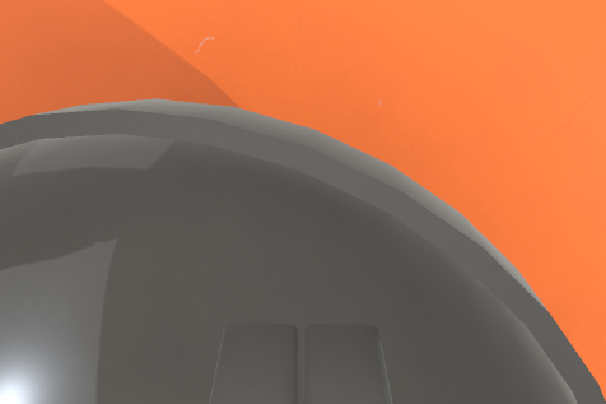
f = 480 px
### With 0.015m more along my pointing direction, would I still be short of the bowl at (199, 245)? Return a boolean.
true

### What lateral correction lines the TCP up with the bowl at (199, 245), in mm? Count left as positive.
24

